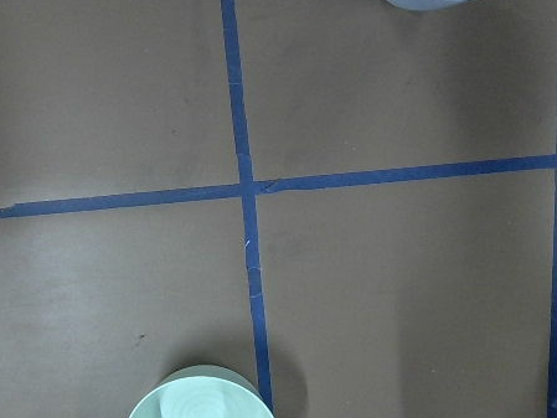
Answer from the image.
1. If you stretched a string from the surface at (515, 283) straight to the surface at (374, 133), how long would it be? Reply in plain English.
The segment joining the surface at (515, 283) and the surface at (374, 133) has a length of 16.4 cm.
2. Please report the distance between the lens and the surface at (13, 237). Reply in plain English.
Relative to the camera, the surface at (13, 237) sits at a depth of 43.0 cm.
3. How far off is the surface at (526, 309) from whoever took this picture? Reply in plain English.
The camera's distance to the surface at (526, 309) comes out to 45.5 cm.
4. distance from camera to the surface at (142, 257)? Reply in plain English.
The surface at (142, 257) sits 43.6 cm from the camera.
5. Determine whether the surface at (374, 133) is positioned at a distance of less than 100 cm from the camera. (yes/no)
Yes.
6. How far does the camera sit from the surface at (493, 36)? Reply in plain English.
The estimated depth of the surface at (493, 36) from the camera is 41.8 cm.
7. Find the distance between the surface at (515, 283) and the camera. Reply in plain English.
In camera coordinates, the surface at (515, 283) has a depth of 45.1 cm.
